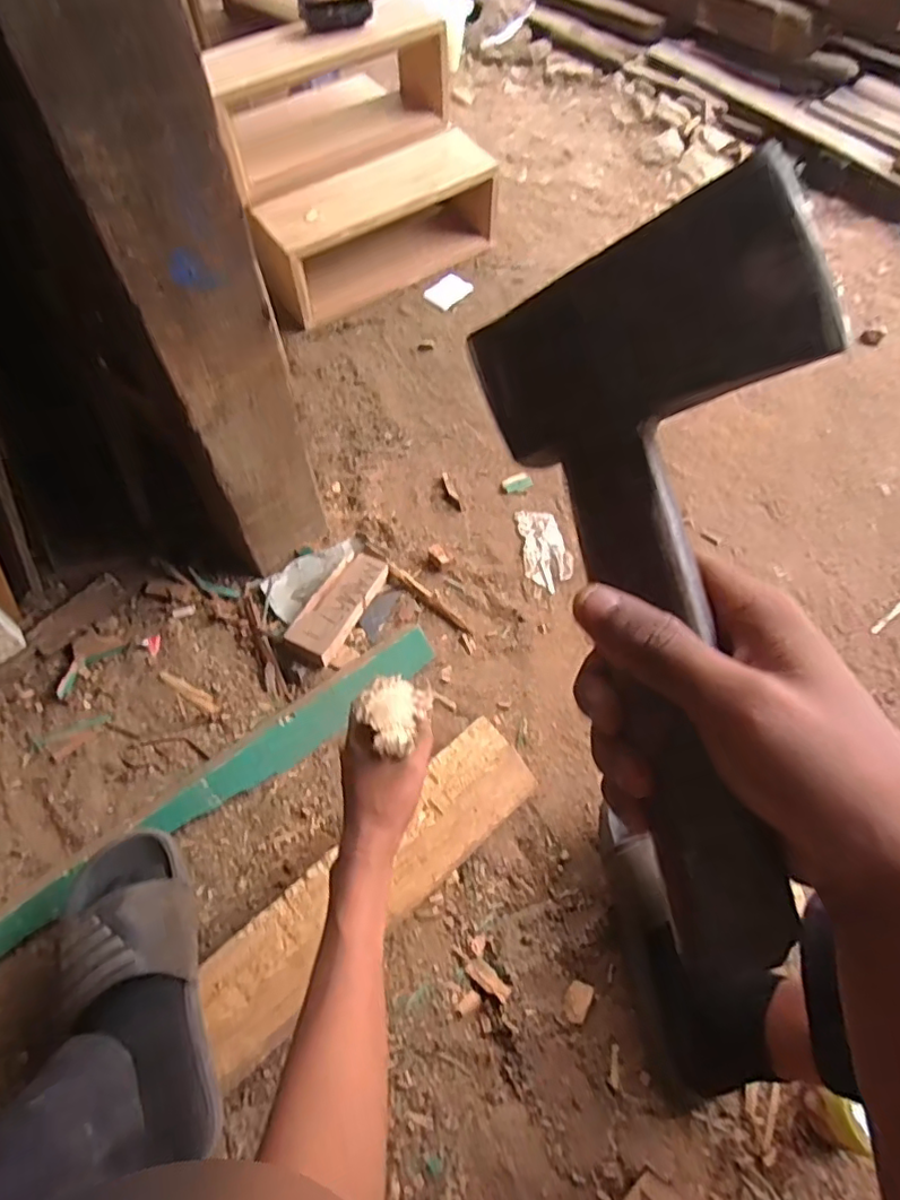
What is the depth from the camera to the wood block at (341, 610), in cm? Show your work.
Opposite edges: (377, 557), (298, 659)
Real size across the view: about 16.3 cm
Size in the image = sqrt((377 - 298)^2 + (659 - 557)^2) = 129 px
Focal length: about 640 px
Distance from the camera = focal length * real size / size in the image = 640 * 16.3 / 129 = 80.9 cm
